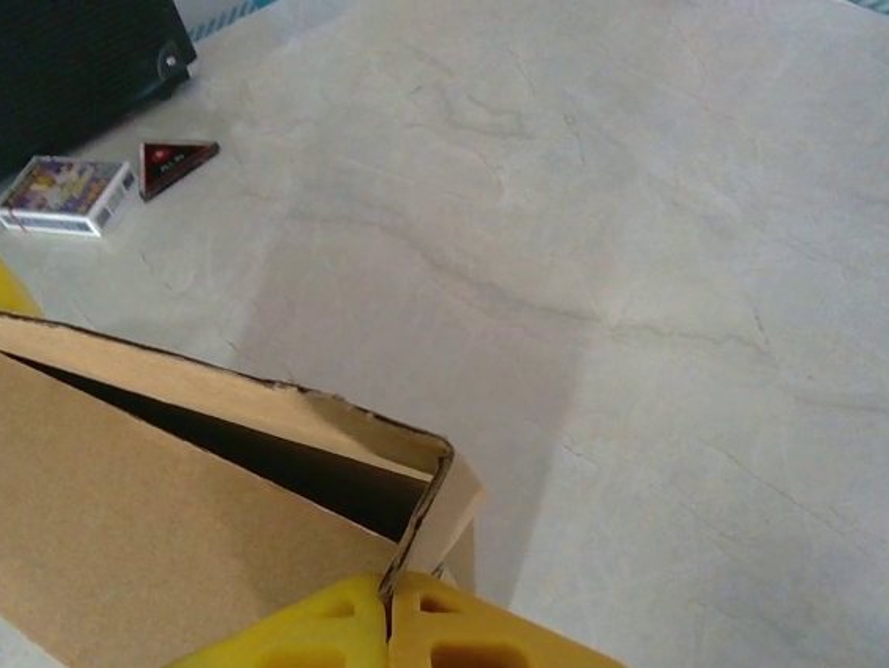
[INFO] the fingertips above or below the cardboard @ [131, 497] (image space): below
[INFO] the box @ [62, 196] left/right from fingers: left 228 millimeters
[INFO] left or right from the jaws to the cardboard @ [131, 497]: left
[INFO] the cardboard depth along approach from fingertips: 34 millimeters
